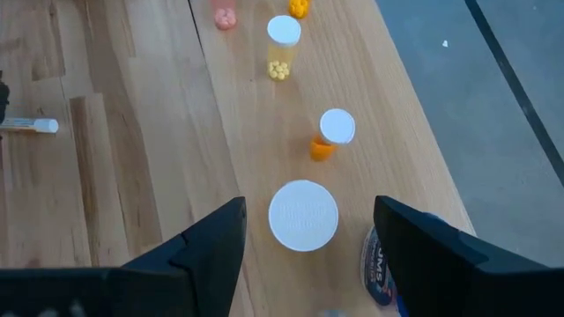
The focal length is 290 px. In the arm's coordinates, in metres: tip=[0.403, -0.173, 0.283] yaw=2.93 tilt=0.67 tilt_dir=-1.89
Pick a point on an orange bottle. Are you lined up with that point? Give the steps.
Orange bottle: at (337, 128)
Where the gripper would land, going straight down: (294, 223)
Offset right in the image ~ 0.032 m
Offset up in the image ~ 0.067 m
Image right, in the arm's axes = (cos(yaw), sin(yaw)) = (cos(2.93), sin(2.93)) = (-0.978, 0.210)
Image up, in the arm's axes = (-sin(yaw), cos(yaw)) = (-0.210, -0.978)
Move = offset right * image right + offset up * image up = 0.032 * (-0.978, 0.210) + 0.067 * (-0.210, -0.978) = (-0.045, -0.059) m
Target = tip + move = (0.403, -0.173) + (-0.045, -0.059) = (0.358, -0.232) m
Distance to move = sqrt((-0.045)**2 + (-0.059)**2) = 0.074 m
Lined up (within 0.02 m)? 0.074 >= 0.02, so no
